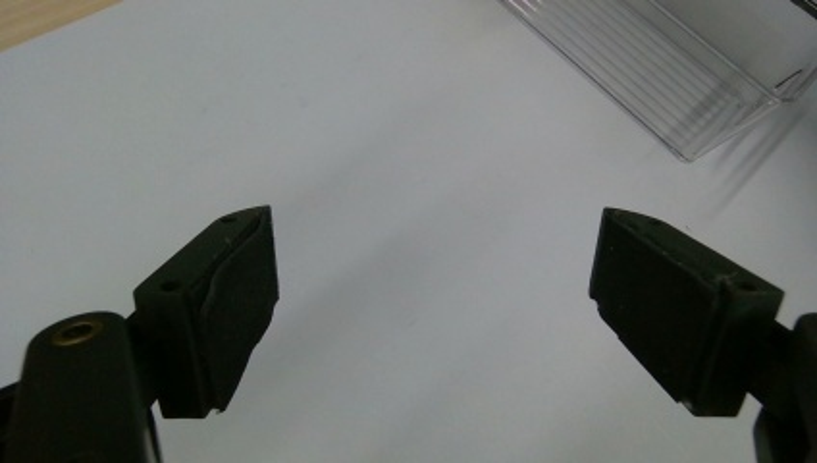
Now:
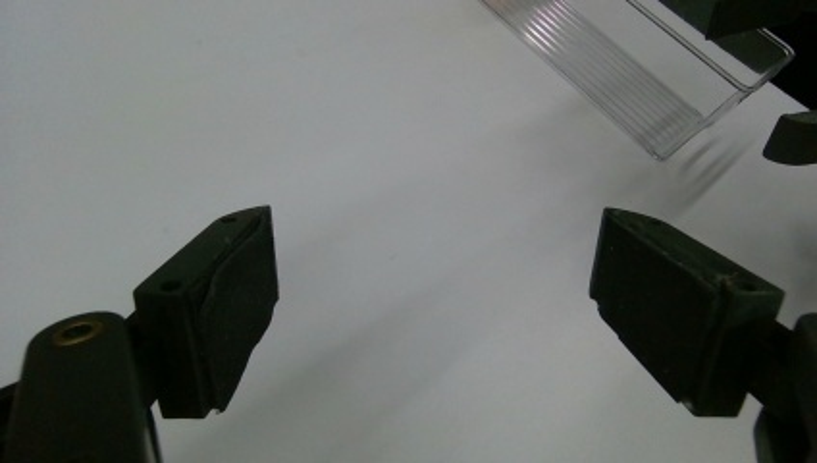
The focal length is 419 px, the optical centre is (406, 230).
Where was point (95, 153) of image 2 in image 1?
[133, 259]
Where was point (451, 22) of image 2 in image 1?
[457, 26]
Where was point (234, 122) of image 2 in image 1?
[249, 201]
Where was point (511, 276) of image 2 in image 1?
[527, 326]
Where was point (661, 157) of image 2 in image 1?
[689, 158]
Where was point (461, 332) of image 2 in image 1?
[480, 391]
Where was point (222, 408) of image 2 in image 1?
on the gripper
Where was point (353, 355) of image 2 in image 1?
[384, 427]
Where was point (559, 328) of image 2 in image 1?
[574, 374]
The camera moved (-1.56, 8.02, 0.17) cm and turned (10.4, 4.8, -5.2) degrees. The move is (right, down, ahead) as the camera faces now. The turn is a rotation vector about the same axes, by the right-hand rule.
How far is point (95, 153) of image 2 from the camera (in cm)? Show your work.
In image 1: (133, 259)
Lens distortion: small
Corrected for the turn = (133, 259) rotated by (-10.4, -4.8, 5.2) degrees = (67, 312)
Shift in y = 312 - 153 = 159 px
Pixels from centre = 312 - 230 = 82 px
Depth = (focal length * move down - pixels from centre * move ahead) / shift = (419 * 8.02 - 82 * 0.17) / 159 = (3360.38 - 13.94) / 159 = 3346.44 / 159 = 21.0 cm
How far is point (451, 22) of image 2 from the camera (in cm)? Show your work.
In image 1: (457, 26)
Lens distortion: small
Corrected for the turn = (457, 26) rotated by (-10.4, -4.8, 5.2) degrees = (433, 118)
Shift in y = 118 - 22 = 96 px
Pixels from centre = 118 - 230 = -112 px
Depth = (focal length * move down - pixels from centre * move ahead) / shift = (419 * 8.02 - (-112) * 0.17) / 96 = (3360.38 - (-19.04)) / 96 = 3379.42 / 96 = 35.2 cm
